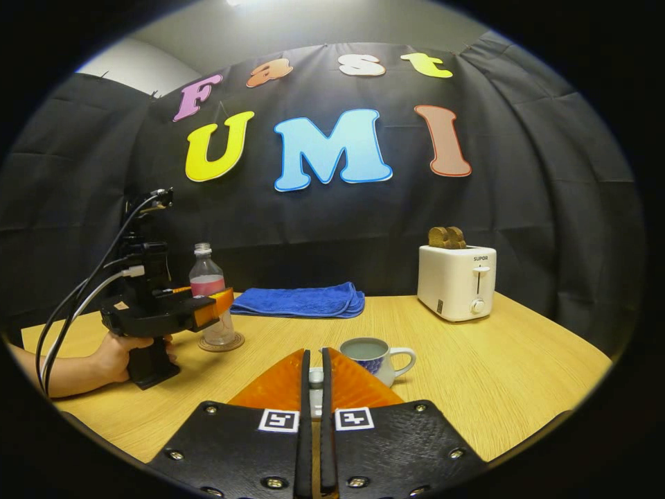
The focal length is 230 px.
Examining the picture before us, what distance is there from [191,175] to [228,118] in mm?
299

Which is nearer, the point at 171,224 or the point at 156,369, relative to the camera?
the point at 156,369

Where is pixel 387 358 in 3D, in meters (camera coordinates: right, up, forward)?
(0.062, -0.132, 0.209)

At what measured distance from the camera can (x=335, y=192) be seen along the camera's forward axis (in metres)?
0.626

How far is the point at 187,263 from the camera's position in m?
0.691

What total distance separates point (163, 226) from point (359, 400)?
937 mm

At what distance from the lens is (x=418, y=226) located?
608 millimetres

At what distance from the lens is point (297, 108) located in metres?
0.630

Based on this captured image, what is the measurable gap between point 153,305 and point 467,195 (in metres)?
0.806

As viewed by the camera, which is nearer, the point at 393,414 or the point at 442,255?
the point at 393,414

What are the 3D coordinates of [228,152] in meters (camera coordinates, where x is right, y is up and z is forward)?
(-0.350, 0.386, 0.636)

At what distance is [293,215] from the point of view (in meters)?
0.643

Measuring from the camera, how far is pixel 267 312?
1.609 feet

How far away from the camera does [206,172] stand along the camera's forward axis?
0.648 meters

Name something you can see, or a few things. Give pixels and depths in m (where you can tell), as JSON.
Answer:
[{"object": "open white-and-blue ceramic teapot", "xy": [375, 355]}, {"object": "wooden table", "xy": [492, 374]}, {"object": "teapot lid", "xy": [316, 375], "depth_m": 0.100}]

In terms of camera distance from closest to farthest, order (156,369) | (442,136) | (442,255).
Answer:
1. (156,369)
2. (442,255)
3. (442,136)

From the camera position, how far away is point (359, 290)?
0.641m

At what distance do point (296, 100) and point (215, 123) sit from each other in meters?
0.336
